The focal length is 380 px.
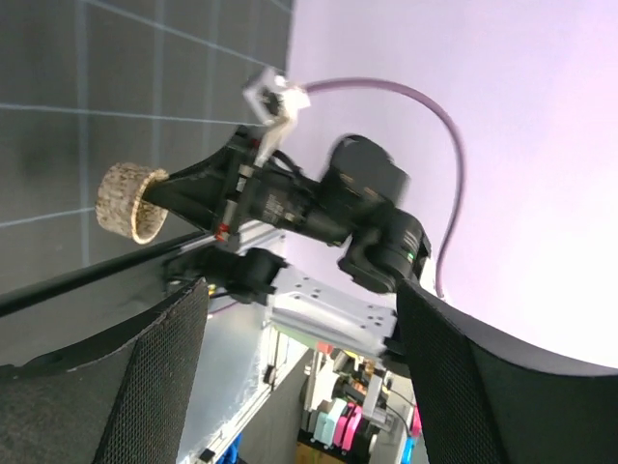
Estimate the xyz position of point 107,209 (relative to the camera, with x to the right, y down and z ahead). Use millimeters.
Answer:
(-174, -21, 324)

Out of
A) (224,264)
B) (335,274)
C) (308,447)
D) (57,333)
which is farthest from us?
(308,447)

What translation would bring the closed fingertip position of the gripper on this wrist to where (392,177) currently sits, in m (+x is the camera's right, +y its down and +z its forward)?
(0.072, -0.066, 0.168)

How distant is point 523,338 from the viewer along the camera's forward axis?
0.781 m

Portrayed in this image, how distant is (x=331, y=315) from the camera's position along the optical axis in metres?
0.571

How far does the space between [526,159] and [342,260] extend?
51.2 cm

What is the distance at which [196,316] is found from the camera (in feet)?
0.420

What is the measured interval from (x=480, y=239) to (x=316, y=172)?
0.378 metres

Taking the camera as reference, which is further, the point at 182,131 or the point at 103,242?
the point at 182,131

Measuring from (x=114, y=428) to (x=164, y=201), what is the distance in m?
0.318

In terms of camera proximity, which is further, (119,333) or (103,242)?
(103,242)

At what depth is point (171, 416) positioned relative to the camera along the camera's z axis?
0.103m

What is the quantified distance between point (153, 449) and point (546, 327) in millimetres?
854

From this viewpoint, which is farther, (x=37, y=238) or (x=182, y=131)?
(x=182, y=131)

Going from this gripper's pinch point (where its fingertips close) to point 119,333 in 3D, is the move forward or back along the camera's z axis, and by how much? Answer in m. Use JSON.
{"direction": "back", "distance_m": 0.060}

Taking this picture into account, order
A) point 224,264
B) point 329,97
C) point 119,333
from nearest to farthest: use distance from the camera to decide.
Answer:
point 119,333 < point 224,264 < point 329,97

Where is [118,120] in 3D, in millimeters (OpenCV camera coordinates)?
(-225, -134, 442)

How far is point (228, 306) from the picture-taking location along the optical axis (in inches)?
30.59

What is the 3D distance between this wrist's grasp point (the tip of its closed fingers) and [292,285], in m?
0.448

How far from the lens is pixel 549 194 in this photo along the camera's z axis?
0.695 metres

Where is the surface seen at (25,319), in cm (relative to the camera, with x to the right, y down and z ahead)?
(-29.8, 8.9, 39.3)

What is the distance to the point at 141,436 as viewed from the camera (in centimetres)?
8.5

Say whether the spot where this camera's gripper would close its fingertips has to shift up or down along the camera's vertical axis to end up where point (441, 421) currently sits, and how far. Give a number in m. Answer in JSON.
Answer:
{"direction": "down", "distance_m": 0.030}

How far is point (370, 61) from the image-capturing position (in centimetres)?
76.0

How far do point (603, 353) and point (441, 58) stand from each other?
64.7 cm

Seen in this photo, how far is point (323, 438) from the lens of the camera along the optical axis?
4246 mm

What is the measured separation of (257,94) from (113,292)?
13.49 inches
